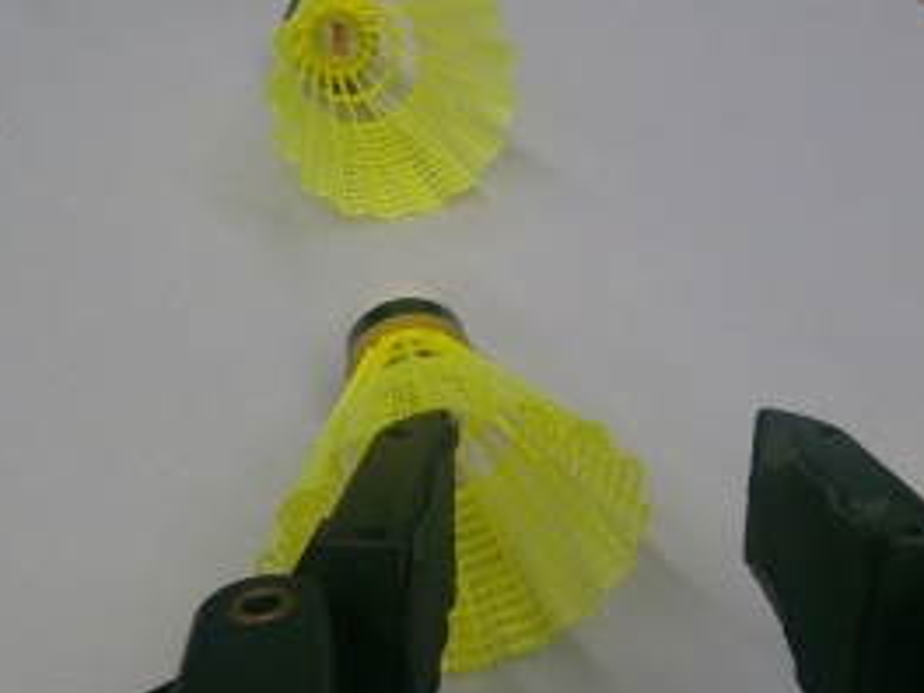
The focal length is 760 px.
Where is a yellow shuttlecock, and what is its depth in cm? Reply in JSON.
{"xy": [393, 78], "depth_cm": 22.2}
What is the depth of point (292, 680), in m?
0.057
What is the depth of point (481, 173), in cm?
22.4
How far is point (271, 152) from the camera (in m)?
0.217
